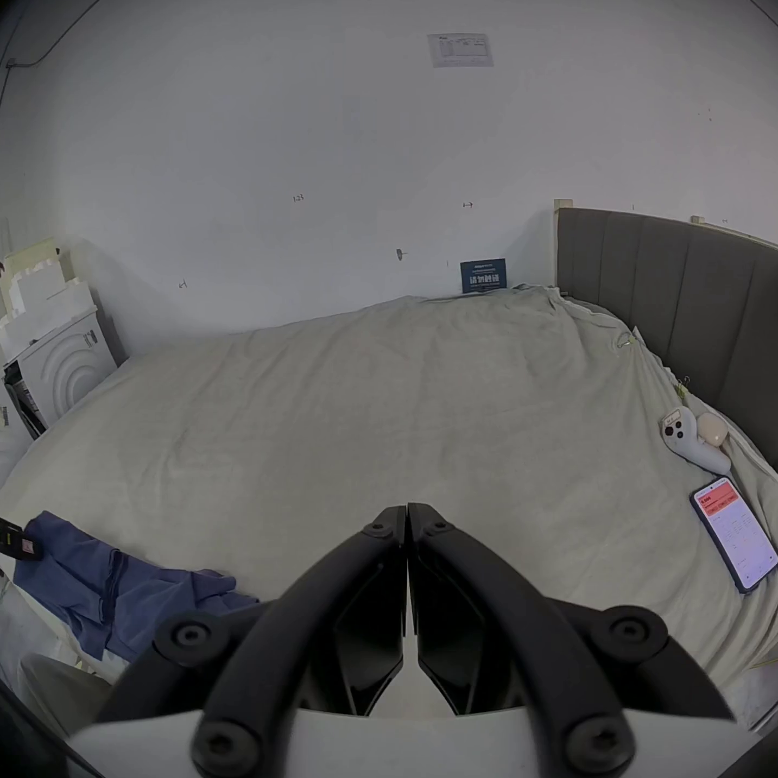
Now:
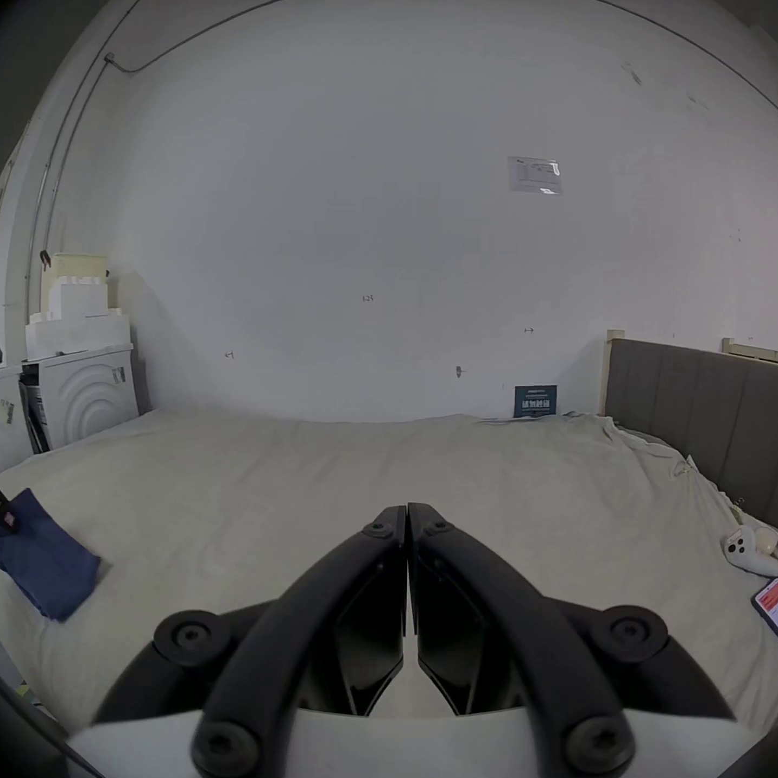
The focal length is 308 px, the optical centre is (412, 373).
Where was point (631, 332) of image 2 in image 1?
[579, 201]
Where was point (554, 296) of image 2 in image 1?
[492, 168]
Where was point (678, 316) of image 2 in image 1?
[638, 188]
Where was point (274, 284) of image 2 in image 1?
[209, 207]
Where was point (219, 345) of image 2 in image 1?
[172, 278]
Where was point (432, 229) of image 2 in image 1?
[354, 119]
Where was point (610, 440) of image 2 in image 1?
[553, 310]
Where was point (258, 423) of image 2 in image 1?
[218, 341]
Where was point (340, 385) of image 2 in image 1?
[287, 288]
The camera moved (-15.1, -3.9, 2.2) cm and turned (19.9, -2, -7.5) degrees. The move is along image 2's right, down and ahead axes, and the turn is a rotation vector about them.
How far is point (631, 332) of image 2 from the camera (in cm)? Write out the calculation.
In image 1: (579, 201)
Lens distortion: too large to triangulate
Depth by eye ≈ 109.6 cm
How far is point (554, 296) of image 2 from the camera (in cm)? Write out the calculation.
In image 1: (492, 168)
Lens distortion: too large to triangulate
Depth by eye ≈ 109.9 cm
